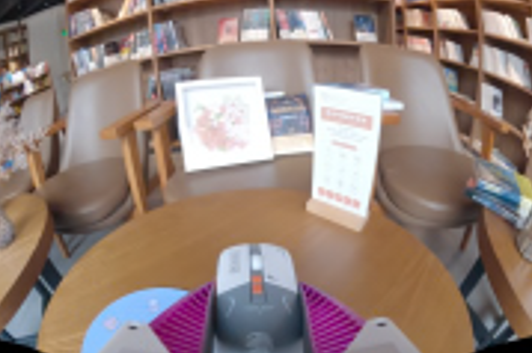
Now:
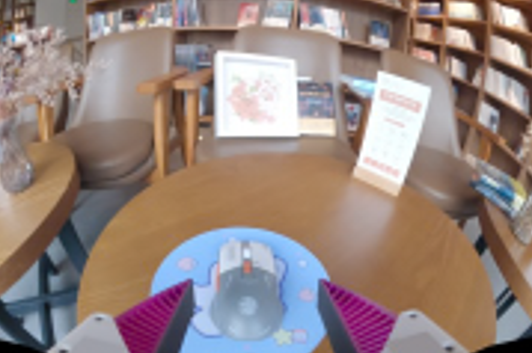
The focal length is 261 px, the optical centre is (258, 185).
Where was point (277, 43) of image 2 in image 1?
[245, 59]
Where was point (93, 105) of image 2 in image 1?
[78, 147]
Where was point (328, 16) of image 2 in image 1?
[307, 18]
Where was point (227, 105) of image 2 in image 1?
[193, 136]
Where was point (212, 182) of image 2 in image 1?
[152, 235]
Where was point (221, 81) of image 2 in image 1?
[183, 113]
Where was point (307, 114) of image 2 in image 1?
[282, 132]
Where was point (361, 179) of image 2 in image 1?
[316, 214]
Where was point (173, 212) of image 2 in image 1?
[111, 271]
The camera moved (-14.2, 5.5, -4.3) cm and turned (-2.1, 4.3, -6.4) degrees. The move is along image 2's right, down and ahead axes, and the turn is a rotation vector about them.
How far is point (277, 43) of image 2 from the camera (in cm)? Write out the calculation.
Same point in image 1: (245, 59)
Lens distortion: too large to triangulate
Depth ≈ 94.4 cm
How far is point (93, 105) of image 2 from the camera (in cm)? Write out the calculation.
Same point in image 1: (78, 147)
Lens distortion: too large to triangulate
Depth ≈ 95.7 cm
